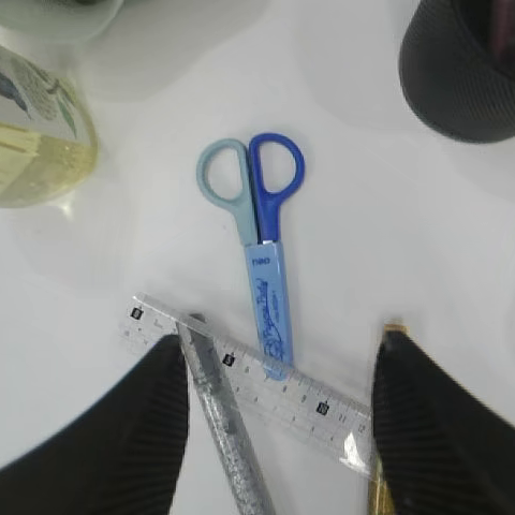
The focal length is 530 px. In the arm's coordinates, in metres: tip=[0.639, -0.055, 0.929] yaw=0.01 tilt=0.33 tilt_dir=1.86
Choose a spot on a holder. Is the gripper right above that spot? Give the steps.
Holder: at (495, 87)
Where the gripper would land: (299, 255)
Error right in the image ≈ 0.068 m
Error up in the image ≈ 0.069 m
Image right, in the arm's axes = (cos(yaw), sin(yaw)) = (cos(0.01), sin(0.01)) = (1.000, 0.010)
Image up, in the arm's axes = (-sin(yaw), cos(yaw)) = (-0.010, 1.000)
Move = error right × image right + error up × image up = 0.068 × (1.000, 0.010) + 0.069 × (-0.010, 1.000) = (0.067, 0.070) m
New position = tip + move = (0.639, -0.055) + (0.067, 0.070) = (0.706, 0.015) m
Distance to move = √(0.067² + 0.070²) = 0.097 m
Lined up (within 0.02 m)? 0.097 ≥ 0.02, so no
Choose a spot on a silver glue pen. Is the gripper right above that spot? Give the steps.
Silver glue pen: at (223, 429)
Where the gripper would land: (299, 255)
Error right in the image ≈ -0.037 m
Error up in the image ≈ -0.084 m
Image right, in the arm's axes = (cos(yaw), sin(yaw)) = (cos(0.01), sin(0.01)) = (1.000, 0.010)
Image up, in the arm's axes = (-sin(yaw), cos(yaw)) = (-0.010, 1.000)
Move = error right × image right + error up × image up = -0.037 × (1.000, 0.010) + (-0.084) × (-0.010, 1.000) = (-0.036, -0.084) m
New position = tip + move = (0.639, -0.055) + (-0.036, -0.084) = (0.603, -0.139) m
Distance to move = √((-0.036)² + (-0.084)²) = 0.091 m
Lined up (within 0.02 m)? 0.091 ≥ 0.02, so no
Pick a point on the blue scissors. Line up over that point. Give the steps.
Blue scissors: at (261, 237)
Where the gripper would land: (299, 255)
Error right in the image ≈ -0.020 m
Error up in the image ≈ 0.009 m
Image right, in the arm's axes = (cos(yaw), sin(yaw)) = (cos(0.01), sin(0.01)) = (1.000, 0.010)
Image up, in the arm's axes = (-sin(yaw), cos(yaw)) = (-0.010, 1.000)
Move = error right × image right + error up × image up = -0.020 × (1.000, 0.010) + 0.009 × (-0.010, 1.000) = (-0.020, 0.009) m
New position = tip + move = (0.639, -0.055) + (-0.020, 0.009) = (0.619, -0.046) m
Distance to move = √((-0.020)² + 0.009²) = 0.022 m
Lined up already (within 0.02 m)? 0.022 ≥ 0.02, so no
